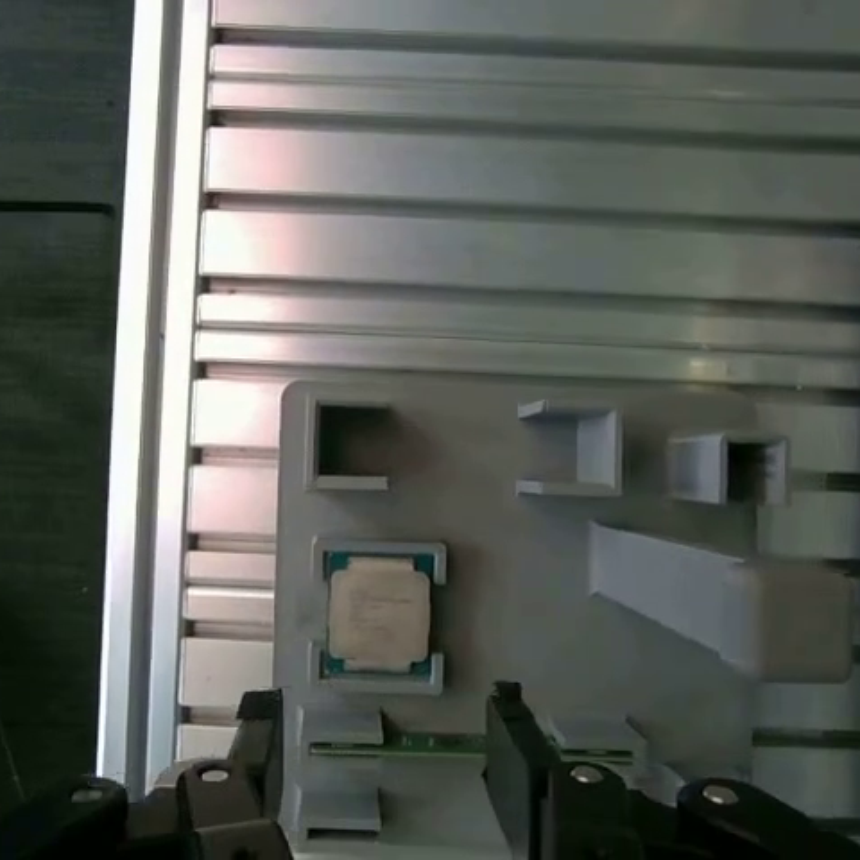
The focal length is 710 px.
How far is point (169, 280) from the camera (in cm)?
33.5
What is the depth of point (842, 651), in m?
0.181
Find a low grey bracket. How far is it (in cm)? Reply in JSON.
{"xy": [726, 466], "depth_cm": 28.4}
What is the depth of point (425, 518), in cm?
32.2
